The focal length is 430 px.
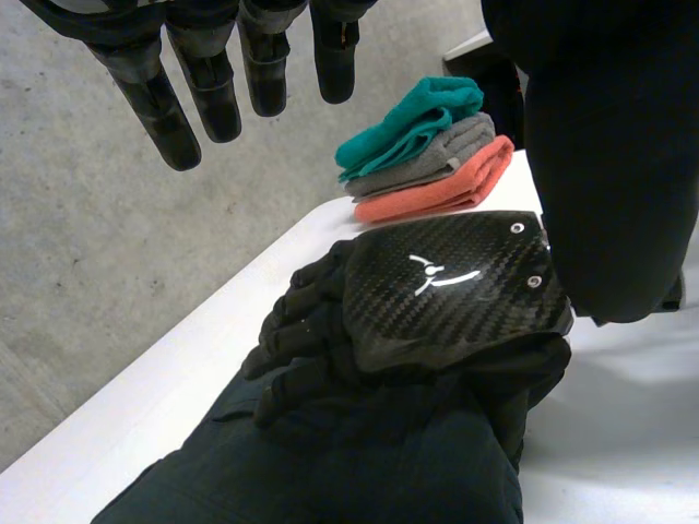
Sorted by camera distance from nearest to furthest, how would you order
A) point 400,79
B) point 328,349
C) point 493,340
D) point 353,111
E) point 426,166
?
point 493,340, point 328,349, point 426,166, point 353,111, point 400,79

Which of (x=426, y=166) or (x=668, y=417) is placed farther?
(x=426, y=166)

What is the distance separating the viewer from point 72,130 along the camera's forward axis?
2.009 ft

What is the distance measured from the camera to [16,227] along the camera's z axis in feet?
1.810

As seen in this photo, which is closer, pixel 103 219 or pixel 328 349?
pixel 328 349

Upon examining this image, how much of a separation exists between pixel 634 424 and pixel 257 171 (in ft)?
2.555

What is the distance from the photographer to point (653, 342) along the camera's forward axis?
0.279m

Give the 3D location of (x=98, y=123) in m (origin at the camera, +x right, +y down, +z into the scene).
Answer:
(-0.380, -0.214, 0.641)

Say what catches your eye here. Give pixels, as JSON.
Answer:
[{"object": "dark garment", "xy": [360, 457]}]

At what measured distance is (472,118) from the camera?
60.6 centimetres

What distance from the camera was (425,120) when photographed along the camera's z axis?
22.18 inches

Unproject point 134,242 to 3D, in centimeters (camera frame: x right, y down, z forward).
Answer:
(-33.8, -3.6, 66.9)

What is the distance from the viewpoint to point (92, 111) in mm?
636

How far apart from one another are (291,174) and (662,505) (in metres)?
0.861

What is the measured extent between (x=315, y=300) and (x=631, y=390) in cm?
19.8

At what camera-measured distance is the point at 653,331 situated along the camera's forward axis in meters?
0.287

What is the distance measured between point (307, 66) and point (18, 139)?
0.650 metres

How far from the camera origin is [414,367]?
0.568 ft
